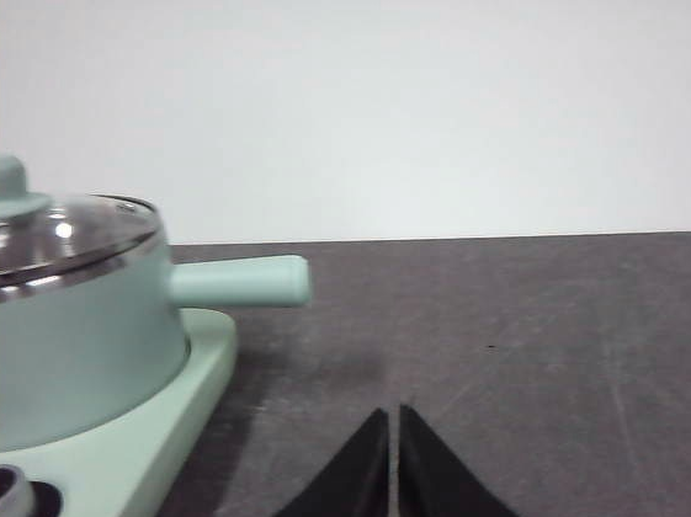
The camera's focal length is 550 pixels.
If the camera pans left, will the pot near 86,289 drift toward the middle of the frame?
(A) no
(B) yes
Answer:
B
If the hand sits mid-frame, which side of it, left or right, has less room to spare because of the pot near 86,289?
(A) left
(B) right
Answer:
A
